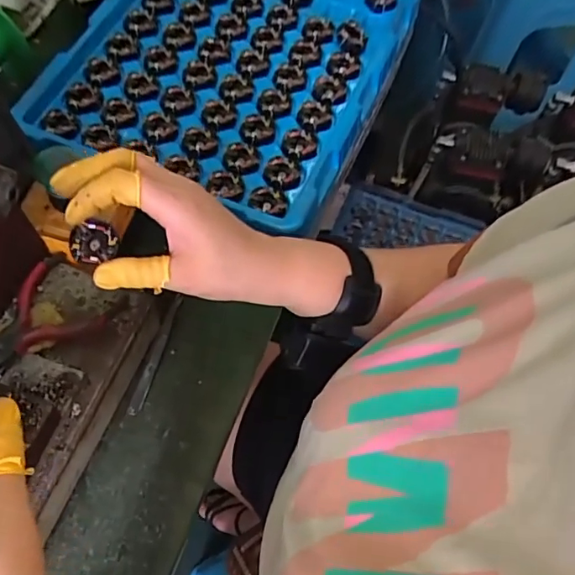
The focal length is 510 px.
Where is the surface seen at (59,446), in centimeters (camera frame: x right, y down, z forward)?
(-15.1, 10.6, 31.0)

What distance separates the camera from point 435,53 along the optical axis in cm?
95.5

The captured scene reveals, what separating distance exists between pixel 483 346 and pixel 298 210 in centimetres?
21.0

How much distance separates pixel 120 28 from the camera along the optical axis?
55.2 centimetres

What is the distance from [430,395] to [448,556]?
86 mm

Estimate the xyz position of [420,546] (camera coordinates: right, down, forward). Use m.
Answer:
(0.061, 0.120, 0.222)

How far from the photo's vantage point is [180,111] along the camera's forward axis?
1.656 feet

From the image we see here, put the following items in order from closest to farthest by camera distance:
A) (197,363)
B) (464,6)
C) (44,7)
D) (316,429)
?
(316,429) → (197,363) → (44,7) → (464,6)

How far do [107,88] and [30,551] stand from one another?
1.403ft

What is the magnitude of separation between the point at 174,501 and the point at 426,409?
7.68 inches

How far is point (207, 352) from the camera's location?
0.410 metres

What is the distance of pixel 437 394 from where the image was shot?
0.269 m

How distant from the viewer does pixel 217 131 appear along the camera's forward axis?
0.496 meters

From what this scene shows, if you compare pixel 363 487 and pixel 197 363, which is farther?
pixel 197 363

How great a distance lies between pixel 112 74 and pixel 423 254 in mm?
332

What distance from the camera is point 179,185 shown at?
34.9cm

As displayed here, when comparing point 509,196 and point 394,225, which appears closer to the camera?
point 394,225

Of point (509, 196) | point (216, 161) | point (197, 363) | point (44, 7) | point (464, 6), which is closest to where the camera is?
point (197, 363)

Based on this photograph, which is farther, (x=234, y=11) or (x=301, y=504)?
(x=234, y=11)

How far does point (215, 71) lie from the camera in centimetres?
53.7

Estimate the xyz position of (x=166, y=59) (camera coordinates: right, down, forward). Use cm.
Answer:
(-12.0, -20.5, 54.1)

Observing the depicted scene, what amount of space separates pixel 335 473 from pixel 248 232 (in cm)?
17.5

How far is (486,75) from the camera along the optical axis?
3.314 ft
